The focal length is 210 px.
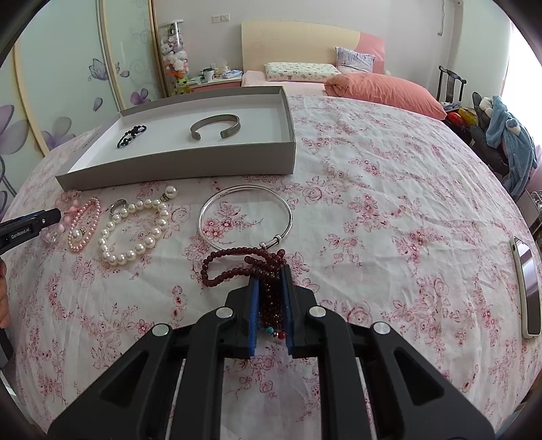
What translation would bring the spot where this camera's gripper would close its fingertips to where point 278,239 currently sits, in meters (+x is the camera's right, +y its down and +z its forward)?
(0.005, -0.023, 0.015)

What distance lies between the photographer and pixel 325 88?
125.7cm

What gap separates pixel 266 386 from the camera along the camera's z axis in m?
0.086

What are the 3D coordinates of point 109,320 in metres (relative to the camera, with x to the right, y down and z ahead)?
(-0.115, 0.071, 0.102)

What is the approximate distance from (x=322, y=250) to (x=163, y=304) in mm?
113

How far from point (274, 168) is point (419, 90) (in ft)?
4.347

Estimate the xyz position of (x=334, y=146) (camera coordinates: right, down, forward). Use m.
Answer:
(0.075, -0.085, 0.226)

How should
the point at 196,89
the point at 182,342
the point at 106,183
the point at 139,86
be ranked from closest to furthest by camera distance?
the point at 182,342 < the point at 106,183 < the point at 139,86 < the point at 196,89

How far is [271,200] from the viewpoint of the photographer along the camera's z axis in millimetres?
171

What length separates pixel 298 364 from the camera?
0.307ft

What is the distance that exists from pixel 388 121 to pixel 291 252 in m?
0.318

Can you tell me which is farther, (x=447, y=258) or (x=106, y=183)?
(x=106, y=183)

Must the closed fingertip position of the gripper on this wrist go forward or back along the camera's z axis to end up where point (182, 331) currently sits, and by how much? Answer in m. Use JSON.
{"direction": "back", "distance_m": 0.063}

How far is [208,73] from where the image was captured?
1.539 meters

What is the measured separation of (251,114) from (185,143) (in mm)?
110

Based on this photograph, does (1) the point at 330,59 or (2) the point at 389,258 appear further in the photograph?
(1) the point at 330,59

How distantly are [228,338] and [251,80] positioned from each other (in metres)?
1.853

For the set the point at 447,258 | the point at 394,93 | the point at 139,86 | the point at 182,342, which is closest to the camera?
the point at 182,342

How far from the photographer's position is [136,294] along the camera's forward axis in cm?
11.7

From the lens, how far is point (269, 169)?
18.3 centimetres

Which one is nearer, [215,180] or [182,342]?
[182,342]

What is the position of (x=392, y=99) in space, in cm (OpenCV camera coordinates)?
(64.9, -64.4, 84.2)

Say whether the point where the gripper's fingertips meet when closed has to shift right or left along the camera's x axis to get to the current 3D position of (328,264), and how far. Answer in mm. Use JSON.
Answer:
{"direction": "right", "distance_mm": 37}

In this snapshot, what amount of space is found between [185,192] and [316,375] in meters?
0.176

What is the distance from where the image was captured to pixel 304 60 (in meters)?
1.595

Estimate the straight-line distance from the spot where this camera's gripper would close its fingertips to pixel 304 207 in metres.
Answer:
0.064

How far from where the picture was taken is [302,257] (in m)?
0.137
